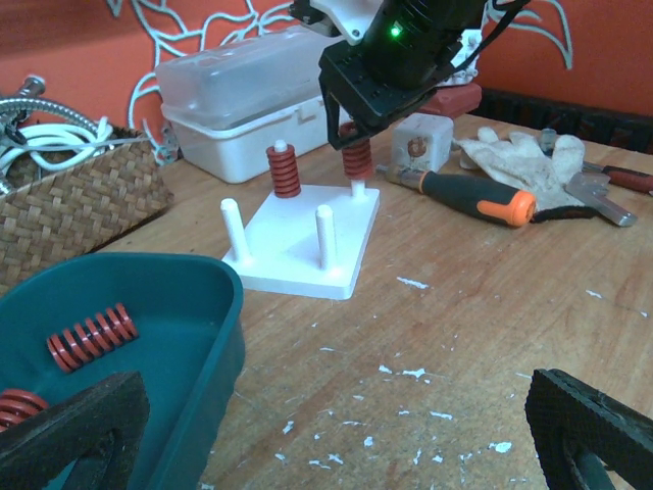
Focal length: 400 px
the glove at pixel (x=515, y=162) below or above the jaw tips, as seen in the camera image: above
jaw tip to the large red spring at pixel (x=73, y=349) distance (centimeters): 25.4
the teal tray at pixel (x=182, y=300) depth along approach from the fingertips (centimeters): 17.8
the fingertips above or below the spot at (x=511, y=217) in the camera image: below
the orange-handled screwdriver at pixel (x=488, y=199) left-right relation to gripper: right
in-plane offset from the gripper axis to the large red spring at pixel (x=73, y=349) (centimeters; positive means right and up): [-18.1, -10.7]
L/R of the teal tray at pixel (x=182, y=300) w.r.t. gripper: left
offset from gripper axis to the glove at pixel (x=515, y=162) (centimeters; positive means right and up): [+20.4, -3.4]
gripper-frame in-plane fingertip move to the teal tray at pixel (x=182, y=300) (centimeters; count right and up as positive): [-11.6, -9.1]
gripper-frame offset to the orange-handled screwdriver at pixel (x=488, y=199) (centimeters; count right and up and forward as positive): [+14.4, -4.9, +29.4]
